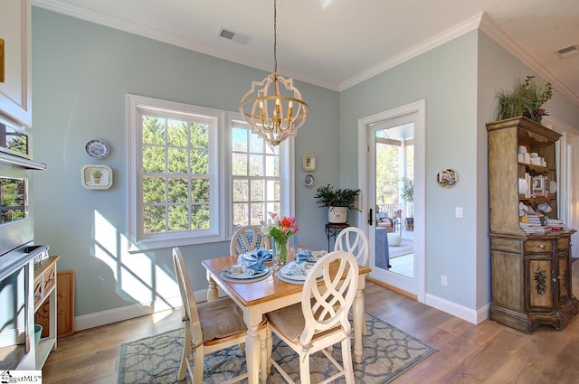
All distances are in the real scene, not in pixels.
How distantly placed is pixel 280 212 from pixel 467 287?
7.91 ft

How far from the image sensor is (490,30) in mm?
2678

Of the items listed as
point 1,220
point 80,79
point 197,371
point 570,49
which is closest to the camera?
point 1,220

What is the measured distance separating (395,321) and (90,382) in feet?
8.77

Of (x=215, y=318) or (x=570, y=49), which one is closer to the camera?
(x=215, y=318)

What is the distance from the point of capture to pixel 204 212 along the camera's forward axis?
3.25 meters

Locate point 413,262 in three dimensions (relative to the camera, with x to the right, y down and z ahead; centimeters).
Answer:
(158, 90, 324)

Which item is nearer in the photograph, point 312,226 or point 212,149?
point 212,149

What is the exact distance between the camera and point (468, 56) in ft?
8.72

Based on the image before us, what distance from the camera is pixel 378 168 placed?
12.5 feet

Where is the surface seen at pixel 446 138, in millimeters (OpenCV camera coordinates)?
(1758, -598, 2852)

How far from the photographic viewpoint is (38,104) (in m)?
2.31

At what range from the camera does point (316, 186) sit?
13.3 ft

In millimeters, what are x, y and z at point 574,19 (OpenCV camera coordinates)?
(2866, -1735, 2557)

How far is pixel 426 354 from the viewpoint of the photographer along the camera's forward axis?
6.90ft

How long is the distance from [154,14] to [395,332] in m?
3.93

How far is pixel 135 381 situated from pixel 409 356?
210 centimetres

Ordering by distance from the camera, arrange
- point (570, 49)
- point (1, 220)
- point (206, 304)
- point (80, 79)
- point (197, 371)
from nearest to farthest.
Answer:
point (1, 220)
point (197, 371)
point (206, 304)
point (80, 79)
point (570, 49)

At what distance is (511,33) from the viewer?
2.81 m

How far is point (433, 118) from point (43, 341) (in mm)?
4228

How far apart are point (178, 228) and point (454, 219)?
316 cm

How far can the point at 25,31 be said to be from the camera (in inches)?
48.6

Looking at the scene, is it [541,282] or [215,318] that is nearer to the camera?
[215,318]
